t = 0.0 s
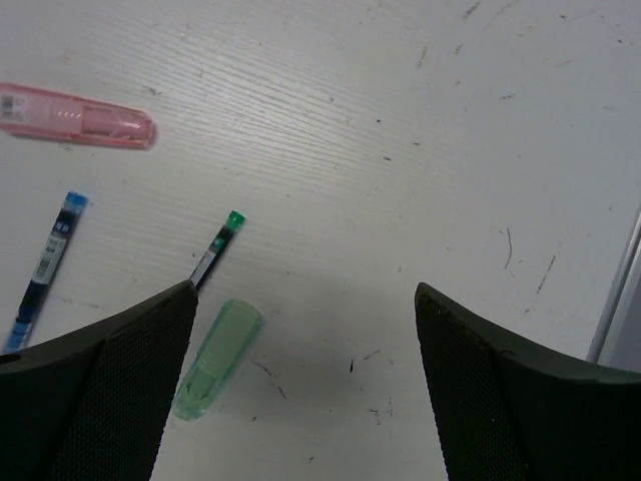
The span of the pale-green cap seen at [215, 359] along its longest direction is 8.8 centimetres.
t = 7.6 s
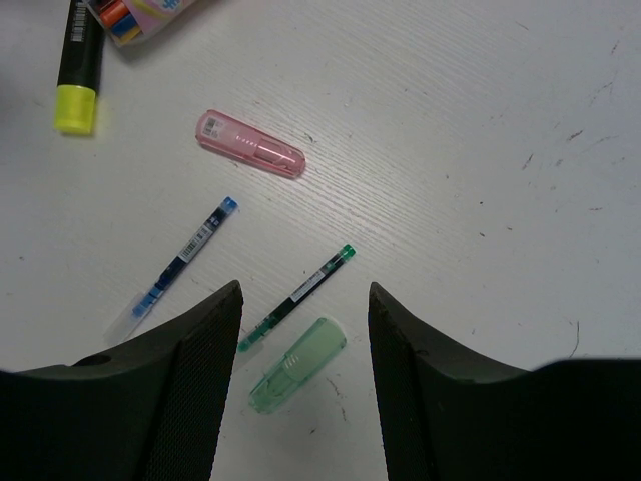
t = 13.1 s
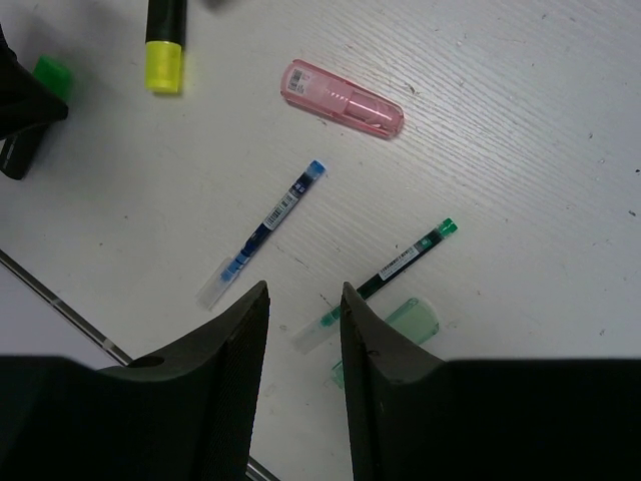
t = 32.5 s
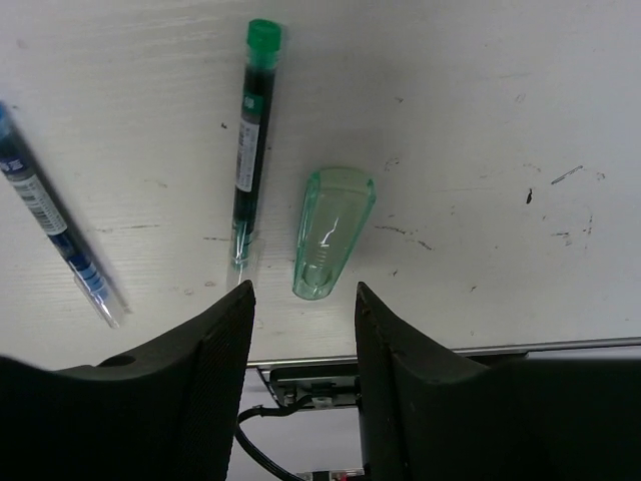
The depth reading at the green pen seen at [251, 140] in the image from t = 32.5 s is 13.1 centimetres.
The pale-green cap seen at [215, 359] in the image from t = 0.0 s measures 2.6 centimetres across.
